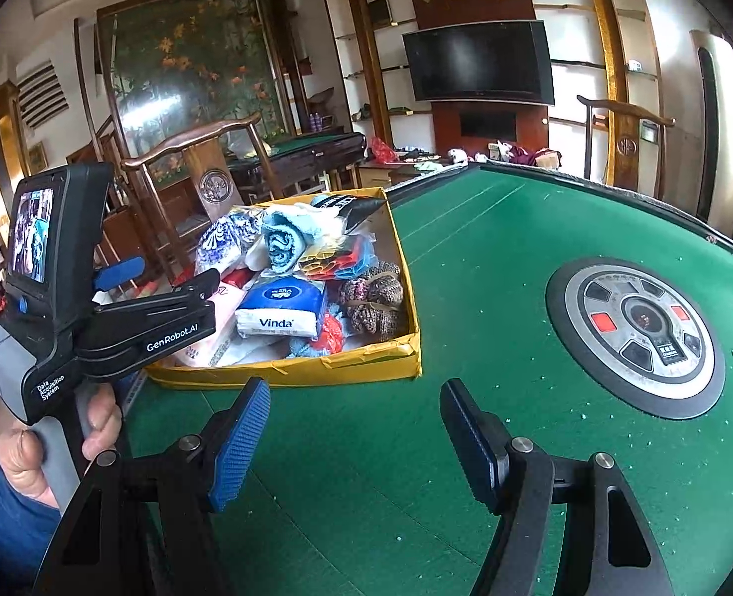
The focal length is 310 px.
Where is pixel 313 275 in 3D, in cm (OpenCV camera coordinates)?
(-3.6, -1.6, 20.8)

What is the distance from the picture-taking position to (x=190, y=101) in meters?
2.086

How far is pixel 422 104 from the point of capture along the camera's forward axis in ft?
7.661

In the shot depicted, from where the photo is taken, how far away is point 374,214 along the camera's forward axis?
1.125ft

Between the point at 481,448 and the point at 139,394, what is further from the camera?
the point at 139,394

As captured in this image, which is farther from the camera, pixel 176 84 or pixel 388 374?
pixel 176 84

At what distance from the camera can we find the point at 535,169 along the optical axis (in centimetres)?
58.1

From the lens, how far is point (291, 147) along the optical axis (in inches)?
66.76

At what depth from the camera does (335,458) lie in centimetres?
16.3

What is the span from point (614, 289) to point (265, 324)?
0.321 m

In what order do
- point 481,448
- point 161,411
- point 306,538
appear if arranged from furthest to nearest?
1. point 161,411
2. point 306,538
3. point 481,448

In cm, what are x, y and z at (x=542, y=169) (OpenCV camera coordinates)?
(40.1, -29.5, 57.3)

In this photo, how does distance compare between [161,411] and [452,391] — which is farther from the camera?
[161,411]

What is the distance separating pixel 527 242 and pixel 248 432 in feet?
1.181

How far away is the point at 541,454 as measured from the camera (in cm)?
6.5

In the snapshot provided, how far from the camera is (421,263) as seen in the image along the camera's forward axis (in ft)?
1.067

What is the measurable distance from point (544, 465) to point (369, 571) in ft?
0.356

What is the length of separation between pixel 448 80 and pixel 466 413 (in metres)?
2.659

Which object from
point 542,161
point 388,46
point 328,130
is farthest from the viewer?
point 328,130

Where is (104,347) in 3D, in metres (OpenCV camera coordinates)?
(-0.113, 0.020, 0.096)

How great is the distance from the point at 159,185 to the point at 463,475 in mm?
3024

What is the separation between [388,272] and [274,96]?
340.0cm

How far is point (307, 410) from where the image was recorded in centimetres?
19.4
